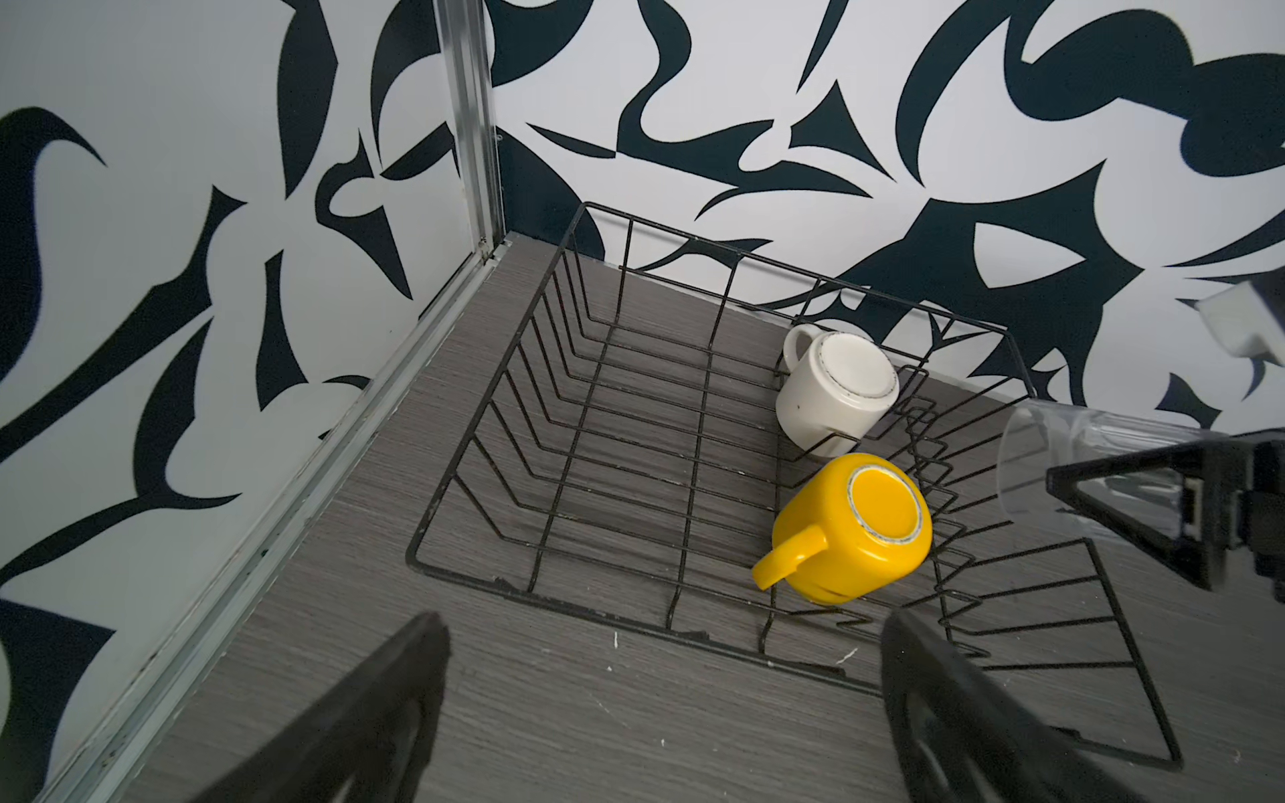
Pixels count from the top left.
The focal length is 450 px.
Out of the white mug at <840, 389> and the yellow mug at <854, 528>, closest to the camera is the yellow mug.
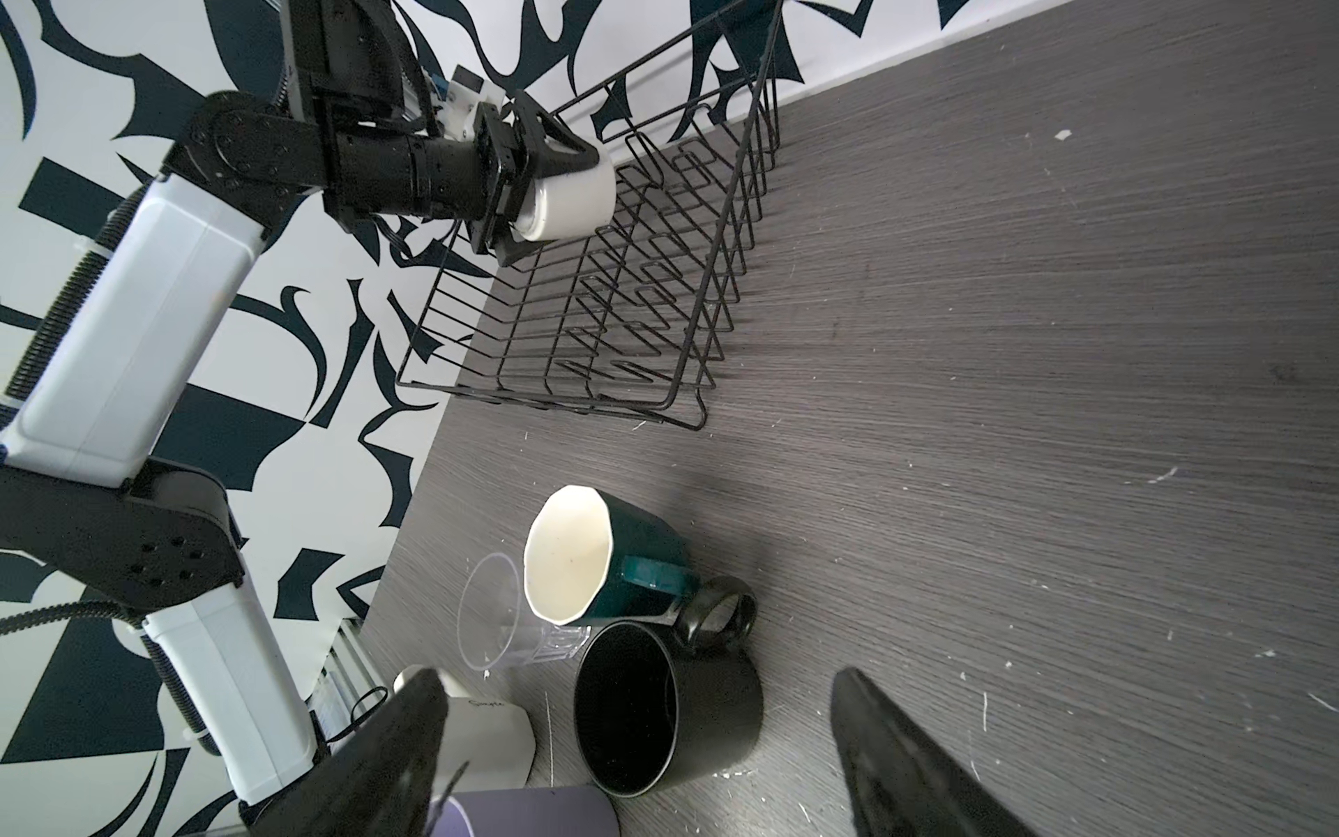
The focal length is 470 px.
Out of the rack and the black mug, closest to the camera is the black mug.
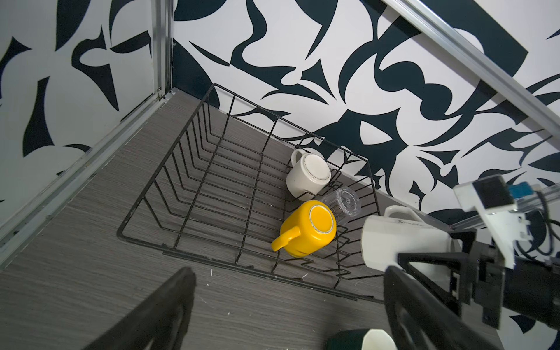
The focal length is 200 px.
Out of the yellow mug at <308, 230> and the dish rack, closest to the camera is the yellow mug.
